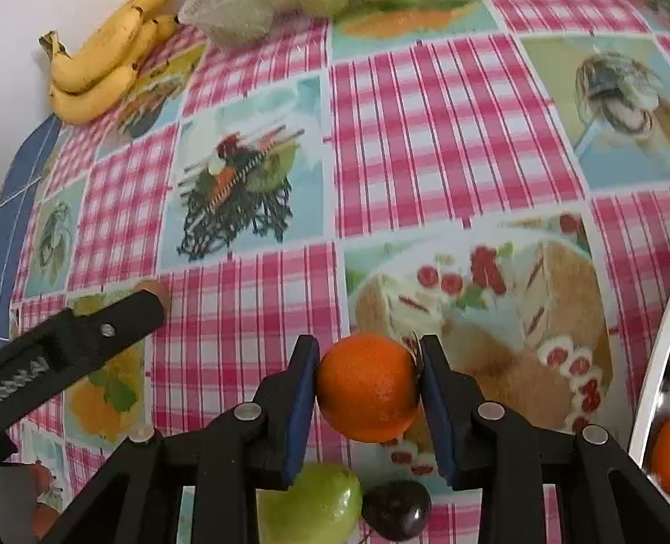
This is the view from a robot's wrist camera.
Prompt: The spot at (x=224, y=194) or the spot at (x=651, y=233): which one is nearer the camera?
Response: Should be the spot at (x=651, y=233).

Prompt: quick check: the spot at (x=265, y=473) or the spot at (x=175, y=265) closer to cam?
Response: Should be the spot at (x=265, y=473).

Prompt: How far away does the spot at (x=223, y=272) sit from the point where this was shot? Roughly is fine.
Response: Estimated at 190 millimetres.

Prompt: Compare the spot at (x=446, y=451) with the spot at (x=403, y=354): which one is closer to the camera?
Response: The spot at (x=446, y=451) sits closer.

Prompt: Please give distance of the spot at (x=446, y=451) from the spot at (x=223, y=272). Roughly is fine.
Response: About 152 millimetres, straight-line.

